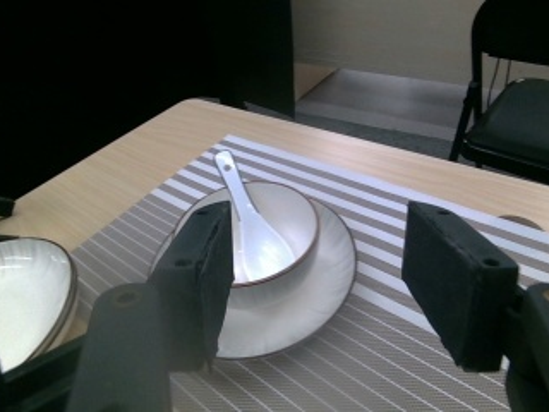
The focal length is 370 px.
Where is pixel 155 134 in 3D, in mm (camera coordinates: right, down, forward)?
(-186, -112, 588)

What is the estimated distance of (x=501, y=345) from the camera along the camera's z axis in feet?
0.236

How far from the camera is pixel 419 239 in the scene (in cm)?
9.2

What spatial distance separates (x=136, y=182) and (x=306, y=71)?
170.9cm

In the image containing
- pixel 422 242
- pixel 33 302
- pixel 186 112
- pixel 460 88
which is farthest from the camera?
pixel 460 88

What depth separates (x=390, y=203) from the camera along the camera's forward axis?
1.289ft

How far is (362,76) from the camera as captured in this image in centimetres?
213.4

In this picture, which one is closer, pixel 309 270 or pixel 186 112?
pixel 309 270

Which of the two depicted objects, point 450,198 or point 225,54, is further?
point 225,54

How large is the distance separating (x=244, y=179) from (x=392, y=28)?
126.9 cm

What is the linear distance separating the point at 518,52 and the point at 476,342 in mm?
835

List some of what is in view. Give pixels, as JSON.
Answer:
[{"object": "white saucer plate", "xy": [301, 301]}]

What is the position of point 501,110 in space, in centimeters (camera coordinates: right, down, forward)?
(56.0, -23.5, 89.4)

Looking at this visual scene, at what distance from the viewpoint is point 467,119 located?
2.881 feet

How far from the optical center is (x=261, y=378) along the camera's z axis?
0.277 metres

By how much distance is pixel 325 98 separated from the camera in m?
2.004

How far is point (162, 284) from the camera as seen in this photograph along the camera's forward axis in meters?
0.072

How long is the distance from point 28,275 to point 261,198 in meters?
0.248
